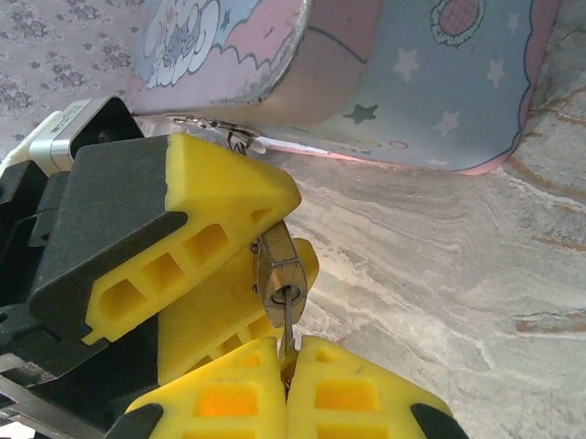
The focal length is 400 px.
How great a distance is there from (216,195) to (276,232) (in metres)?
0.02

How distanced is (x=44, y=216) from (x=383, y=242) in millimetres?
107

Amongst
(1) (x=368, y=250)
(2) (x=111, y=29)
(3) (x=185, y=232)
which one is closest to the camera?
(3) (x=185, y=232)

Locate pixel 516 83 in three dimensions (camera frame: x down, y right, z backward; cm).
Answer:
(-3.3, 5.5, -9.8)

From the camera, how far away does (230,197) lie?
98 mm

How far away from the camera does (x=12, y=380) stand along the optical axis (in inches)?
3.53

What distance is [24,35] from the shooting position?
1.936ft

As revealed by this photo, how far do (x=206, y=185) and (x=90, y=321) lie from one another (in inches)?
1.64

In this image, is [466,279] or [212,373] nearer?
[212,373]

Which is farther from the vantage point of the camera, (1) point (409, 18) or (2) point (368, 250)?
(2) point (368, 250)

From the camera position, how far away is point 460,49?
0.09 metres

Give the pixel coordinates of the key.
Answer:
(288, 324)

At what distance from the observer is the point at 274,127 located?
0.10m

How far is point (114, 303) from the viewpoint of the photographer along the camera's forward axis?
0.10 metres

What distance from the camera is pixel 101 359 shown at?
0.12 metres

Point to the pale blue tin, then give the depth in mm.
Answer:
[413,58], 79 mm

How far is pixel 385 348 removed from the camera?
13.3 centimetres

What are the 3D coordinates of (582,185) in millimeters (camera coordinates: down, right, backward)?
(-8, 67, -93)

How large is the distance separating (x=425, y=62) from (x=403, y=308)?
7.8 cm
